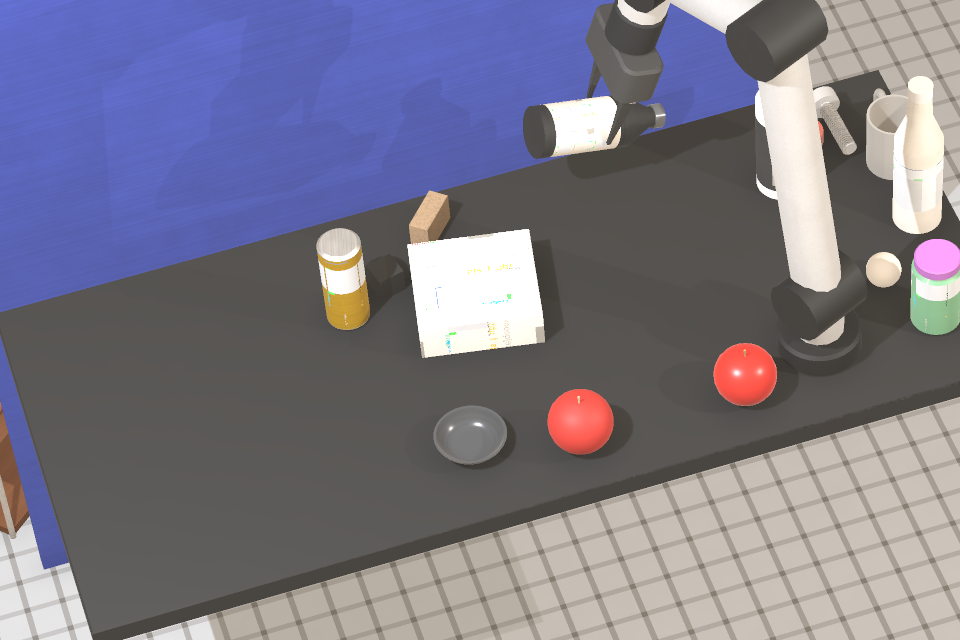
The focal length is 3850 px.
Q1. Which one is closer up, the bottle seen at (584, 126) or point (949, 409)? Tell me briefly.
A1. The bottle seen at (584, 126), by the look of it.

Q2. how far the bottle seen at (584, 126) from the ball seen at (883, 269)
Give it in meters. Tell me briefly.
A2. About 0.40 metres, straight-line.

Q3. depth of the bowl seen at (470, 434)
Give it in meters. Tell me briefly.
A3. 4.55 metres.

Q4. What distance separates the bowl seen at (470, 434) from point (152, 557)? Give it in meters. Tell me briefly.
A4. Approximately 0.40 metres.

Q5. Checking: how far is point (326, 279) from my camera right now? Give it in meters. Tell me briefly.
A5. Its depth is about 4.60 metres.

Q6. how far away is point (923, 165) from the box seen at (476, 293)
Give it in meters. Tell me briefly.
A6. About 0.56 metres, straight-line.

